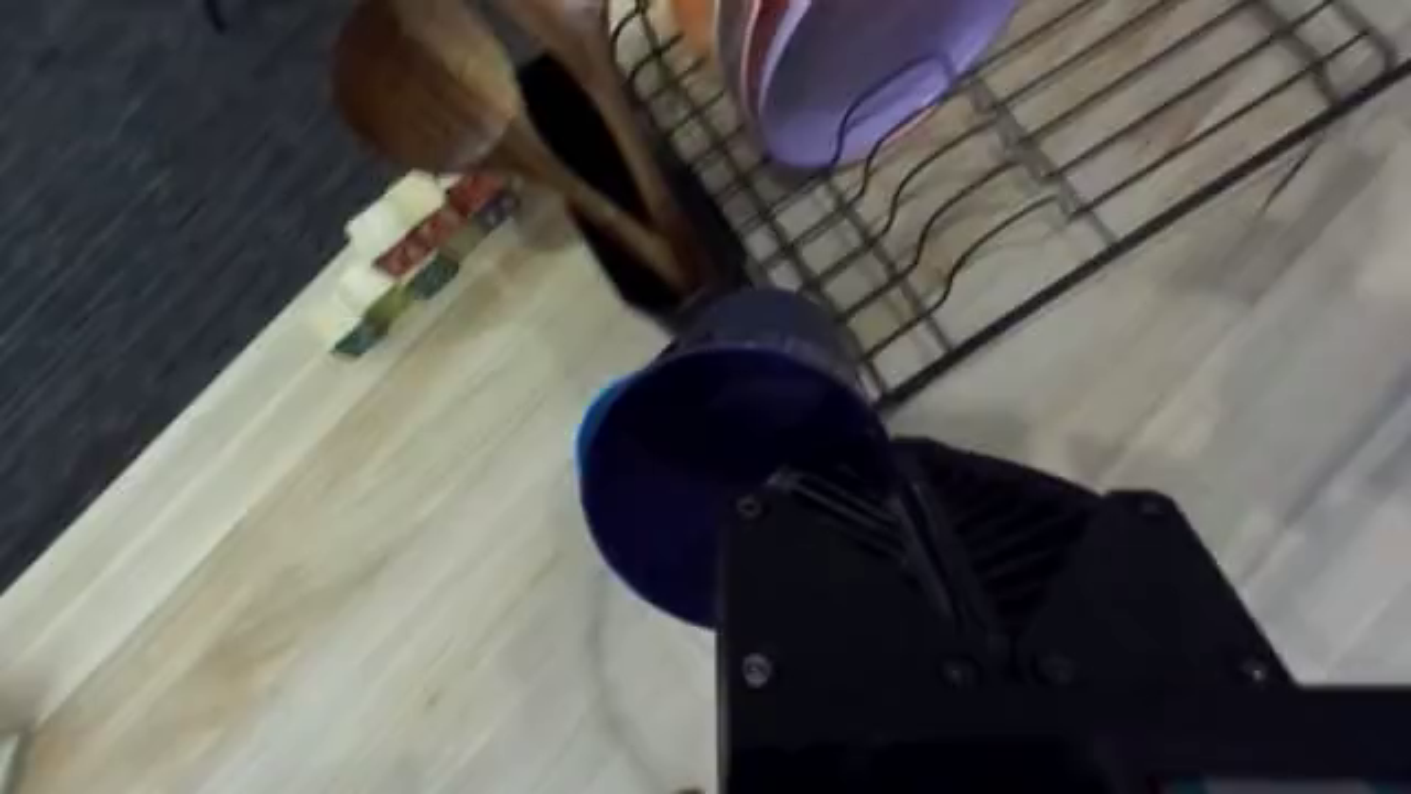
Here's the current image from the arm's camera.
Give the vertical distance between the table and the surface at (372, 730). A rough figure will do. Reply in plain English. The surface at (372, 730) is 0.00 metres above the table.
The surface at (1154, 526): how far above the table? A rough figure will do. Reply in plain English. The surface at (1154, 526) is 0.35 metres above the table.
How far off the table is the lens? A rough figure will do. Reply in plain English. The lens's height over the table is 0.48 metres.
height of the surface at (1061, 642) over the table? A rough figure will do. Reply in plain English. Relative to the table, the height of the surface at (1061, 642) is 0.37 metres.
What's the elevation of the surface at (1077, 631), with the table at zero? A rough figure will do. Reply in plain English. Measured up from the table, the surface at (1077, 631) is at 0.37 metres.
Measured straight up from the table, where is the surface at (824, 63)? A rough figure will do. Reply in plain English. The surface at (824, 63) is 0.08 metres above the table.
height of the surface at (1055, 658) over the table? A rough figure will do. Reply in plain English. The surface at (1055, 658) is 0.37 metres above the table.
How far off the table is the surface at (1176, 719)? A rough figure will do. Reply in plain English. Relative to the table, the height of the surface at (1176, 719) is 0.38 metres.
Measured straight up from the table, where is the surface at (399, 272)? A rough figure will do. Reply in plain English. Measured up from the table, the surface at (399, 272) is at 0.04 metres.
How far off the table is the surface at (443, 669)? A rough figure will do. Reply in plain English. Relative to the table, the height of the surface at (443, 669) is 0.00 metres.
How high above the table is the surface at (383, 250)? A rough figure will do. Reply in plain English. Relative to the table, the height of the surface at (383, 250) is 0.06 metres.
